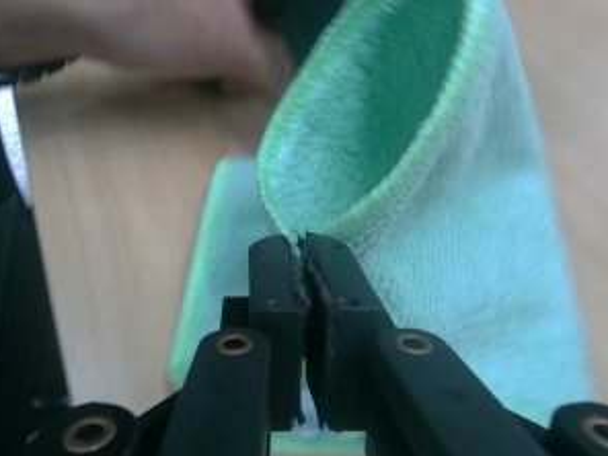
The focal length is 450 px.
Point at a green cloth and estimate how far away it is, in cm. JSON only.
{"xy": [399, 169], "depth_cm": 12.5}
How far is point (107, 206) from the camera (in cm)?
22.0
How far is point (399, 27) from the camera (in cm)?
16.2
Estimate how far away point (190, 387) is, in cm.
6.3
